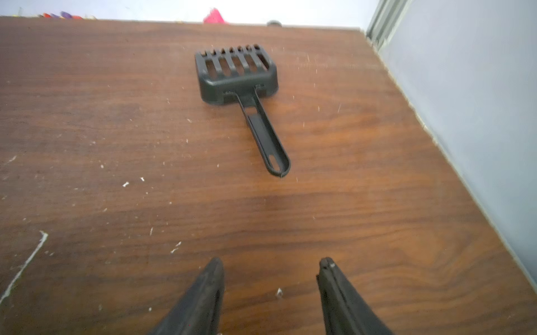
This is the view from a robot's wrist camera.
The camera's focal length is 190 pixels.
Query: If the end effector should aim straight at the black slotted scoop at (238, 73), what in-plane move is needed? I need it in centimetres. Format: JSON Count left and up as positive.
Result: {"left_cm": 3.9, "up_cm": 7.7}
Query: How much does the wrist need to advance for the fingertips to be even with the black slotted scoop at (238, 73)? I need it in centimetres. Format: JSON
Result: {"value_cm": 18.0}
